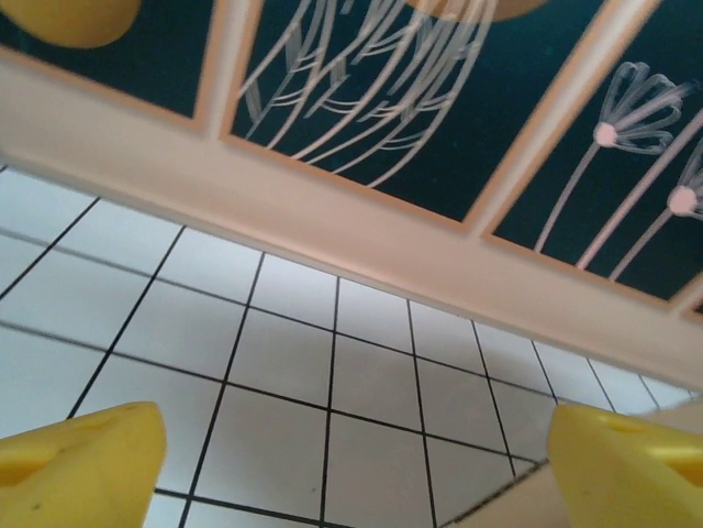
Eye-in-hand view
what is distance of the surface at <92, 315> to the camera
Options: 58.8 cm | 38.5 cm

38.5 cm

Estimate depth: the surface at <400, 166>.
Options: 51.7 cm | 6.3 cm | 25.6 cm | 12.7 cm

51.7 cm

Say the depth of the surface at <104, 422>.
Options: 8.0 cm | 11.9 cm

8.0 cm

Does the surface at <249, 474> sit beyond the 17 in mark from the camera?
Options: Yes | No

No

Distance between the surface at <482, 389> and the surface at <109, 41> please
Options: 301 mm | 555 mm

555 mm

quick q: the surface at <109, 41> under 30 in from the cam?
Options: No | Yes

Yes

